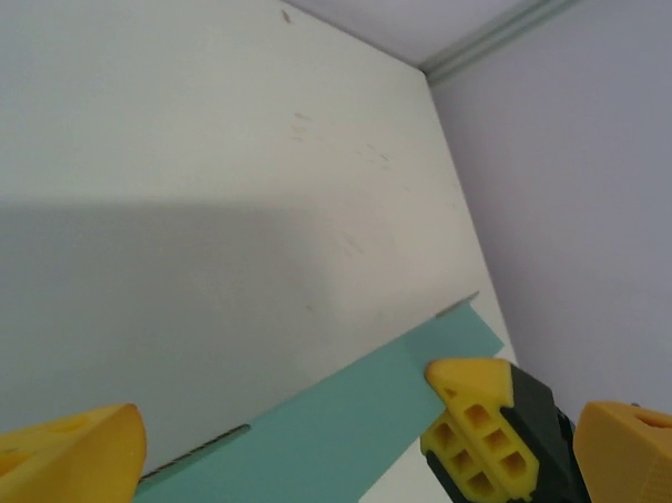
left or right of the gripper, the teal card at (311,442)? left
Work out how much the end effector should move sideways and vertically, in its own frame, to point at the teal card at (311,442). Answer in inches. left: 0.6, down: 1.4
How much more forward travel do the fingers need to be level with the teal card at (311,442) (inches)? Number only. 1.0
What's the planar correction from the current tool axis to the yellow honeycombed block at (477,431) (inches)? right: 1.7, down: 2.1
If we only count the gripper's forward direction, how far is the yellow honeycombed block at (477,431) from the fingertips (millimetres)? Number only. 48
